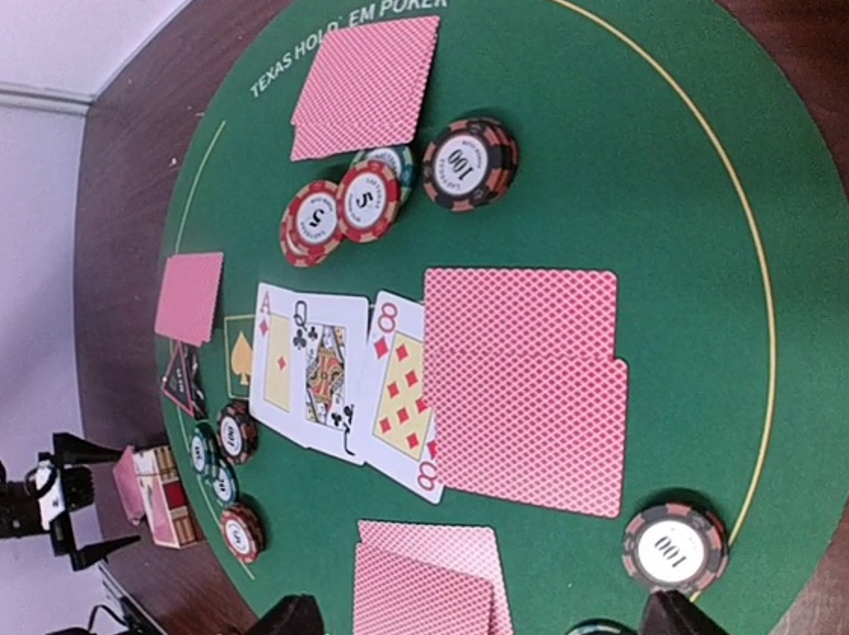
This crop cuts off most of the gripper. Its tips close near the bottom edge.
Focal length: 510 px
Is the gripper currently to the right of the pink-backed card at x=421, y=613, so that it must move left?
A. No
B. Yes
B.
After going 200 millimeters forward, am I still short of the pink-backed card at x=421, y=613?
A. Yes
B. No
B.
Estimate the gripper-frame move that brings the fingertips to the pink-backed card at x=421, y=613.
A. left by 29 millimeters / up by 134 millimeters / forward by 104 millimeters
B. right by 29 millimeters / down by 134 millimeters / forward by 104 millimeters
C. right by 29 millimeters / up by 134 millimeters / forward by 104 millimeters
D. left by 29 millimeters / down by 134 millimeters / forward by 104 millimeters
D.
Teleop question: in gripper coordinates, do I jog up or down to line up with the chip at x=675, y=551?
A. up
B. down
B.
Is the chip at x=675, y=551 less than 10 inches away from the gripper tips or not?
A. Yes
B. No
A.
